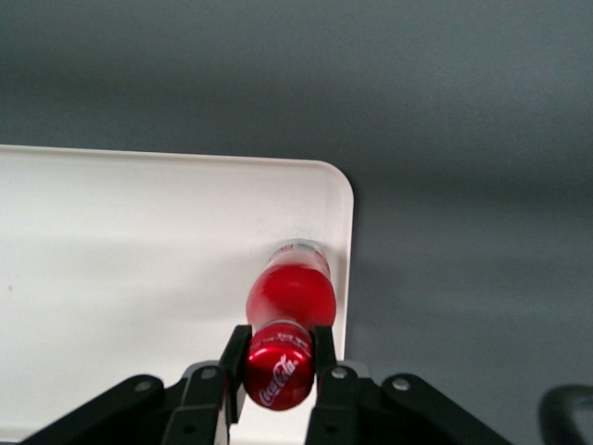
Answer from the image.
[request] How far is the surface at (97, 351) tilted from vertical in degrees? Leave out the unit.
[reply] 90
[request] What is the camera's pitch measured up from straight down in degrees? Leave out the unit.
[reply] 2
